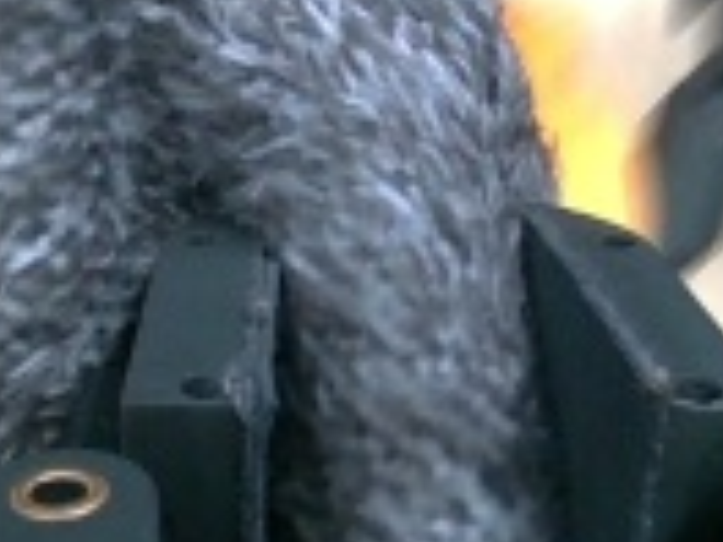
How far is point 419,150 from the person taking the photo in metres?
0.090

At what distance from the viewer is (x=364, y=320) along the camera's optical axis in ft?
0.291

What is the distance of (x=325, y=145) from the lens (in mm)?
90

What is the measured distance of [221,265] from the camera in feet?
0.295

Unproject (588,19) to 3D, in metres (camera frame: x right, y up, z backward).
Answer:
(0.080, 0.090, -0.426)

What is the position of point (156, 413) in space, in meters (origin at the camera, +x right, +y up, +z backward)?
(-0.013, -0.009, -0.073)

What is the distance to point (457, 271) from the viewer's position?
0.295 feet

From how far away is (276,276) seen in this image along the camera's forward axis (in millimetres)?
91

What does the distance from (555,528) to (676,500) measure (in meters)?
0.015

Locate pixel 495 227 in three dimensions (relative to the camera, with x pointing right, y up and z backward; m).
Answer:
(0.010, 0.003, -0.094)

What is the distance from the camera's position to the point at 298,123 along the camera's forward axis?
0.298 feet

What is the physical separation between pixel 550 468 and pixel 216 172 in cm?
3.4

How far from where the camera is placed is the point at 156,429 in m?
0.073

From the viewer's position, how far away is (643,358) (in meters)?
0.079
